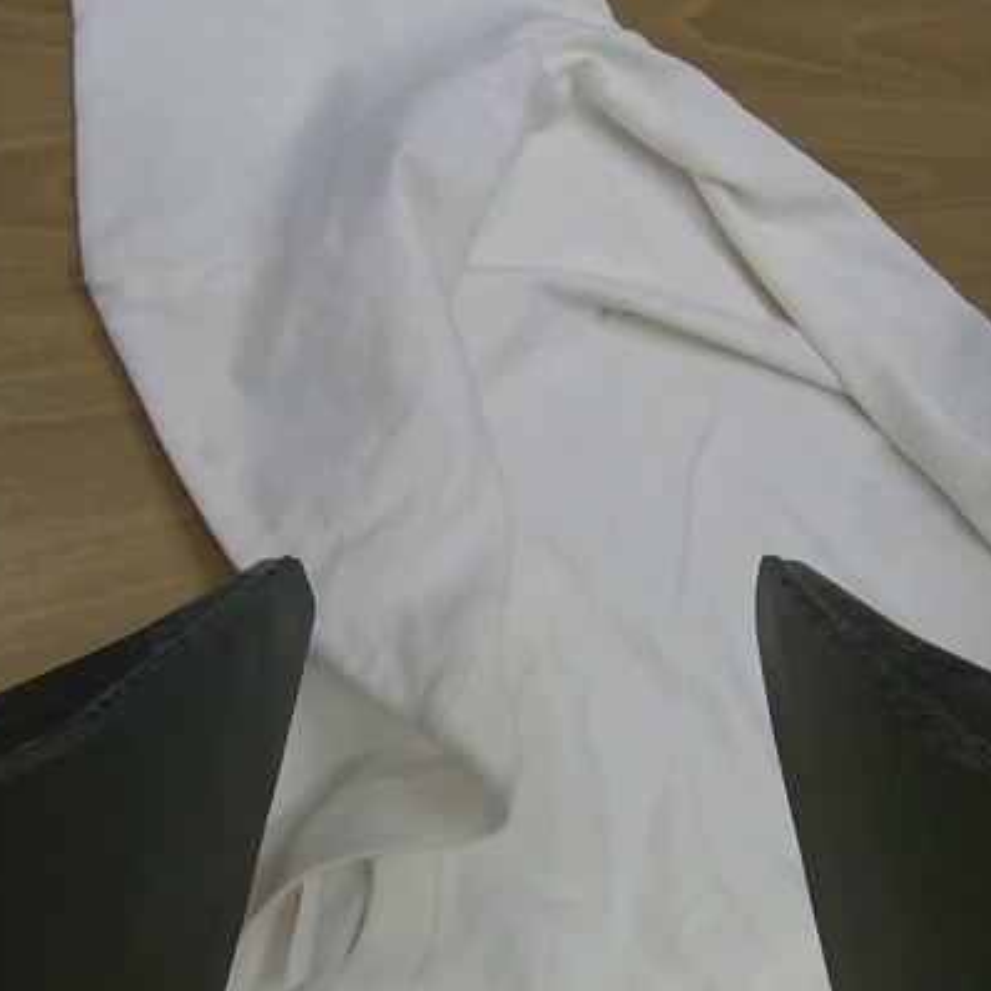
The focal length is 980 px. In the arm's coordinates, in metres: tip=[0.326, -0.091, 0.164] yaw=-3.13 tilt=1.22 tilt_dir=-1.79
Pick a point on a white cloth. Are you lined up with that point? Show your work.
White cloth: at (494, 329)
Where the gripper would land if it went straight down: (275, 648)
Error right in the image ≈ 0.063 m
Error up in the image ≈ 0.106 m
Image right, in the arm's axes = (cos(yaw), sin(yaw)) = (cos(-3.13), sin(-3.13)) = (-1.000, -0.012)
Image up, in the arm's axes = (-sin(yaw), cos(yaw)) = (0.012, -1.000)
Move = error right × image right + error up × image up = 0.063 × (-1.000, -0.012) + 0.106 × (0.012, -1.000) = (-0.062, -0.107) m
Target = tip + move = (0.326, -0.091) + (-0.062, -0.107) = (0.264, -0.198) m
Length of the move = √((-0.062)² + (-0.107)²) = 0.124 m
Lined up (within 0.02 m)? 0.124 ≥ 0.02, so no
